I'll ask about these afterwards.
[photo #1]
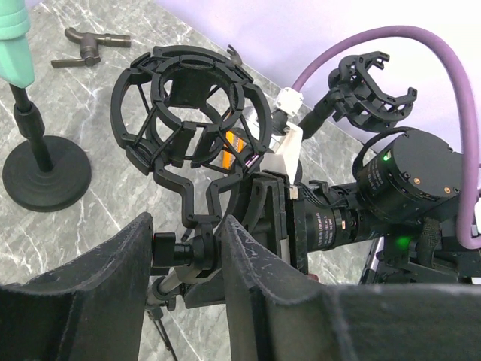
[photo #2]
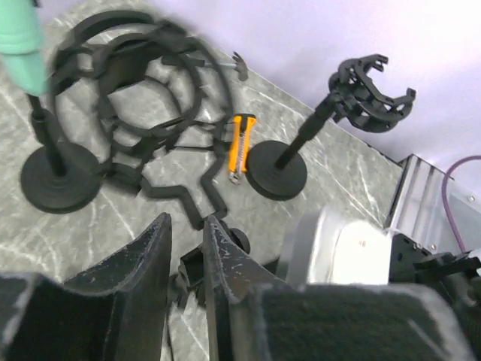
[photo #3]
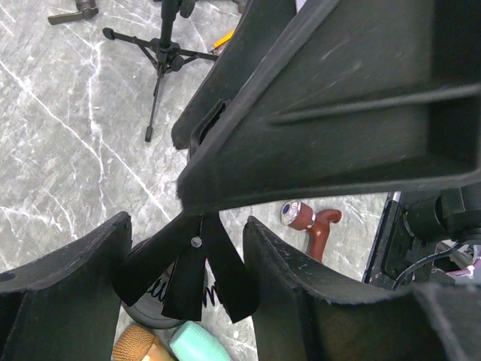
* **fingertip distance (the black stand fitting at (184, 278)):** 3 cm
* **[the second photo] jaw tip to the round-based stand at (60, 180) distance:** 35 cm
